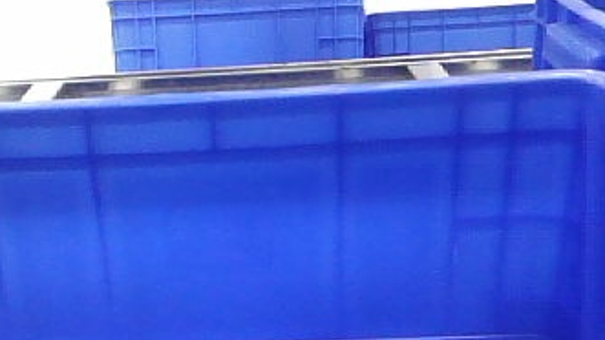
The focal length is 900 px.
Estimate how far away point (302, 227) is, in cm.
51.7
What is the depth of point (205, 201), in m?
0.512
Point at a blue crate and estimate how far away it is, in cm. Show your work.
Pixel: (286, 24)
Edges: (114, 37), (364, 21)
Size in pixels = sqrt((364 - 114)^2 + (37 - 21)^2) = 251 px
True size ≈ 41.6 cm
Depth = focal length * true size / size in pixels = 900 * 41.6 / 251 = 149.2 cm
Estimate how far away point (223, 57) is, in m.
1.504
